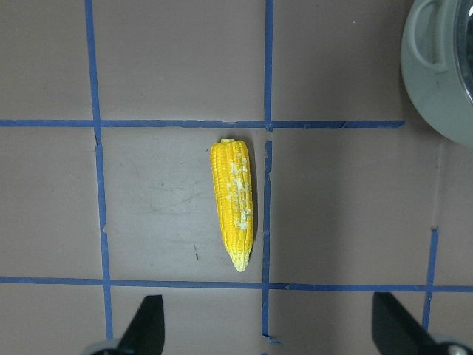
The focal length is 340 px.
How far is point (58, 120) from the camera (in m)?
0.48
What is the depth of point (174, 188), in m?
0.49
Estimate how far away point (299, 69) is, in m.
0.46
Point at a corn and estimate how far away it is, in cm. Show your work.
Position in the image: (229, 154)
Endpoints: (228, 139), (239, 270)
Size in pixels = sqrt((239 - 228)**2 + (270 - 139)**2) = 131 px
True size ~ 18.7 cm
Depth = focal length * true size / size in pixels = 340 * 18.7 / 131 = 48.5 cm
